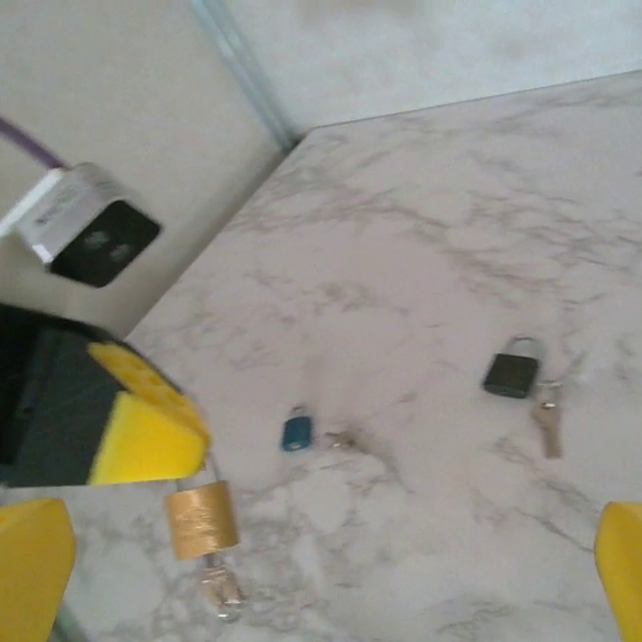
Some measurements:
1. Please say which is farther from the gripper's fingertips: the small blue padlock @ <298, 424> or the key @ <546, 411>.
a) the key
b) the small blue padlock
b
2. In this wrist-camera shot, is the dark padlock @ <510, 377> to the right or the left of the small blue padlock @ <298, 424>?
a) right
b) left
a
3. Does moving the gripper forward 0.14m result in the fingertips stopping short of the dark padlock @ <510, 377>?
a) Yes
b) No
a
